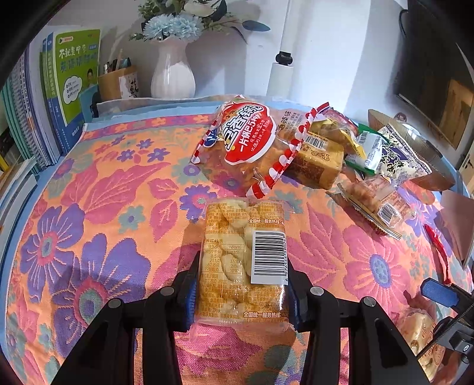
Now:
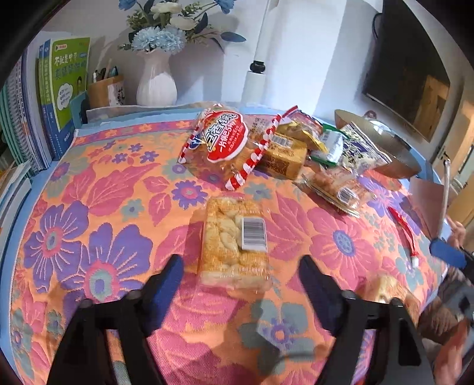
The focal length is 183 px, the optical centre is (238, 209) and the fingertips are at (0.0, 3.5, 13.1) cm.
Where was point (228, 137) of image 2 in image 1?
[251, 133]
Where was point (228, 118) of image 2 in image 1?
[251, 110]
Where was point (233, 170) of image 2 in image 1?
[256, 175]
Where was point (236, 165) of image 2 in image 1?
[260, 169]
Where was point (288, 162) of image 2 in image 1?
[323, 168]
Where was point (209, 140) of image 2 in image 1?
[227, 137]
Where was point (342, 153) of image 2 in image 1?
[381, 159]
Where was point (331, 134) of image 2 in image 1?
[369, 136]
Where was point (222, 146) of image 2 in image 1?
[243, 144]
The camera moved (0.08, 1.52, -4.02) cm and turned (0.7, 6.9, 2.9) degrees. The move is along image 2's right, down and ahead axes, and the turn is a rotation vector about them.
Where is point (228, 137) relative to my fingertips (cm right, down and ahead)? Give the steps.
Match in image 1: (251, 133)
Lens distortion: small
Without the rotation = (251, 133) rotated by (-0.7, -6.9, -2.9) degrees = (225, 136)
Disparity in x = 225 − 228 = -3 px, too small to triangulate
Depth by eye ≈ 19.1 cm
Right of the camera ≈ -1.1 cm
Down from the camera ≈ -8.0 cm
From the fingertips = (right, down, depth) − fingertips = (-1.1, -8.0, 19.1) − (0.0, 3.5, 13.1) = (-1.1, -11.5, 6.0) cm
Between the fingers? no
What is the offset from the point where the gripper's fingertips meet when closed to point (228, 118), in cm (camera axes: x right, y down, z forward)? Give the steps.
Match in image 1: (251, 110)
Lens distortion: too large to triangulate
Depth by eye ≈ 20.0 cm
Right of the camera ≈ -1.2 cm
Down from the camera ≈ -10.9 cm
From the fingertips = (right, down, depth) − fingertips = (-1.2, -10.9, 20.0) − (0.0, 3.5, 13.1) = (-1.2, -14.4, 6.9) cm
Between the fingers? no
